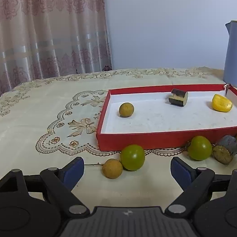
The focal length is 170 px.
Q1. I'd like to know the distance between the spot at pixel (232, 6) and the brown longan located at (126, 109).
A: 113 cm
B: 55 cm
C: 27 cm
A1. A

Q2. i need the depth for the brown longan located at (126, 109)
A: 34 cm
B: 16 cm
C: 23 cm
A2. A

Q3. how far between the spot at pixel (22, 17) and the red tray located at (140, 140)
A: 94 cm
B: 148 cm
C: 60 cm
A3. A

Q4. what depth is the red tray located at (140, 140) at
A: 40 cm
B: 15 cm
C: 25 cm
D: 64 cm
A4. C

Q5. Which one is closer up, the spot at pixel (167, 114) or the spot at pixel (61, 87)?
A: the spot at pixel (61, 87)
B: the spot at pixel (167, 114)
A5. B

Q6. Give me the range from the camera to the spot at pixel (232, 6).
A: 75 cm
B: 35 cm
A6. A

